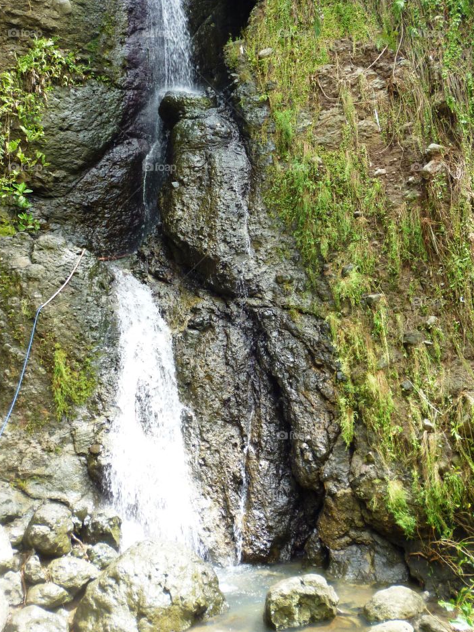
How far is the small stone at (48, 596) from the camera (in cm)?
385.5
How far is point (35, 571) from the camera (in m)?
3.994
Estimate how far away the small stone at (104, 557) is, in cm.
433.2
